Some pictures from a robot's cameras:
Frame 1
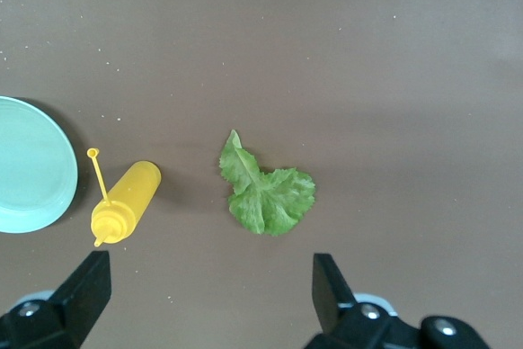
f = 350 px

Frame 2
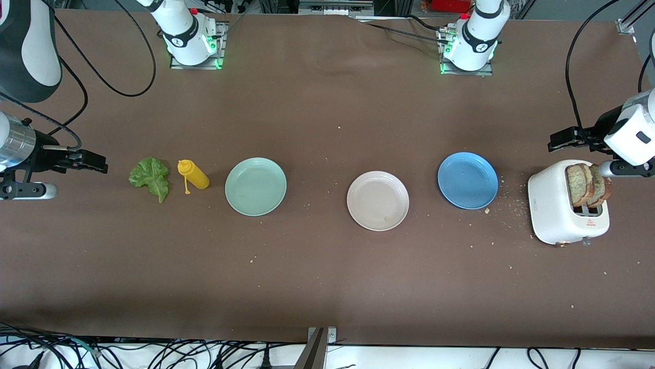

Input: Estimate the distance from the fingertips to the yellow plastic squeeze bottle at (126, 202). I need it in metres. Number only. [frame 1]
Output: 0.237
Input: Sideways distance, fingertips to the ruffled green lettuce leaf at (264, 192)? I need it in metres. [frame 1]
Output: right 0.053
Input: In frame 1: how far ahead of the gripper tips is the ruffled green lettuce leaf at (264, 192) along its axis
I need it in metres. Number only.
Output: 0.332
